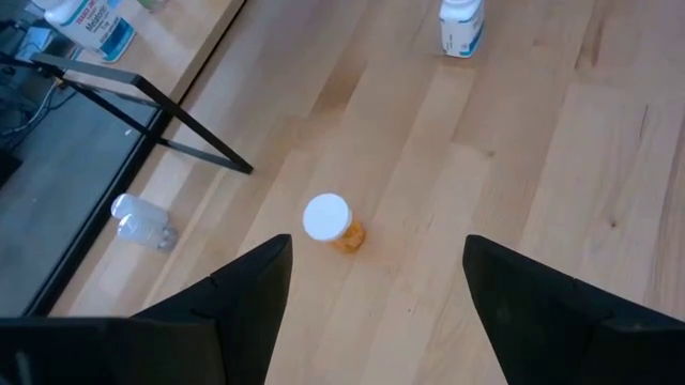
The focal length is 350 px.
A person stands in front of the camera, facing it. Which of their hands, right or left, is nearer to the white bottle seen at 462,15? Format: JSON
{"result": "left"}
Between the white bottle seen at 462,15 and the white cap seen at 326,218, which would max() with key set to pixel x return, the white cap seen at 326,218 or the white bottle seen at 462,15? Format: JSON
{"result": "the white bottle"}
